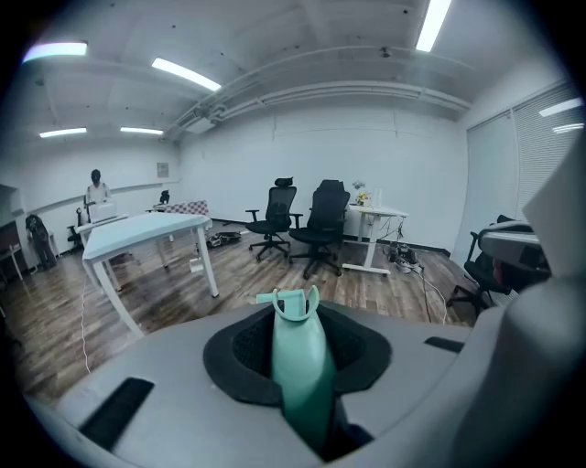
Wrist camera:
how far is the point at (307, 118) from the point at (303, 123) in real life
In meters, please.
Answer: 0.14 metres
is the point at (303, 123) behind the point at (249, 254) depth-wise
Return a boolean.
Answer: true
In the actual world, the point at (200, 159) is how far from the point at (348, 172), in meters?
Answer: 4.29 metres
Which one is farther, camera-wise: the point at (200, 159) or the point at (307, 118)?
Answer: the point at (200, 159)
